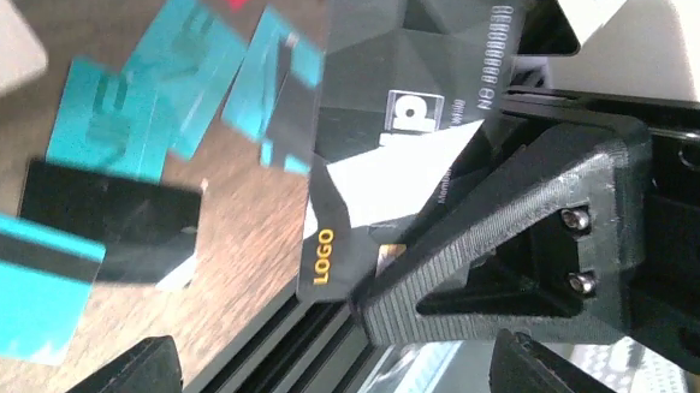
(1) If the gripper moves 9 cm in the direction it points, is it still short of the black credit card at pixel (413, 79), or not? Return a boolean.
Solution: false
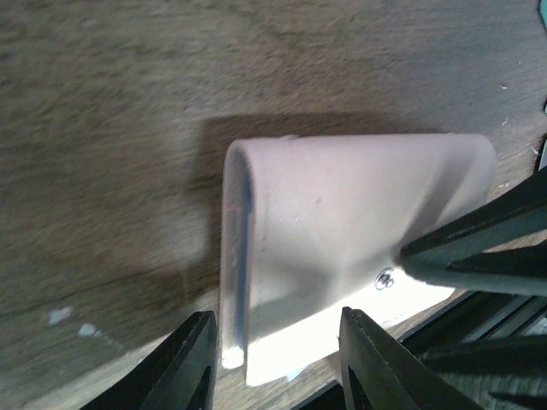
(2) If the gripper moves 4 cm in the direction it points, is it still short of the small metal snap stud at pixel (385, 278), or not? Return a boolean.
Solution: false
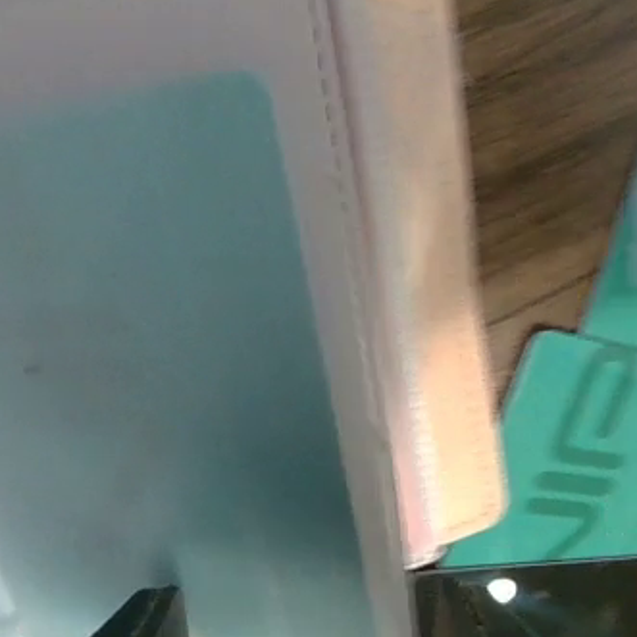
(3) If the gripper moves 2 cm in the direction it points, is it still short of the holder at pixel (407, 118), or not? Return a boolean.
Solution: true
